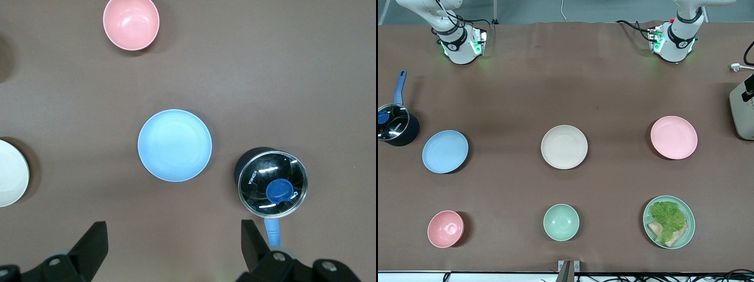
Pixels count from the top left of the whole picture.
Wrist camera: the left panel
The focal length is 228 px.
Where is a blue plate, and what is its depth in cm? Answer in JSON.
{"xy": [174, 145], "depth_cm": 63.7}
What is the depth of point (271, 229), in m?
0.560
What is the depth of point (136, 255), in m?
0.684
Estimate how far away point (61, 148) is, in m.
0.644
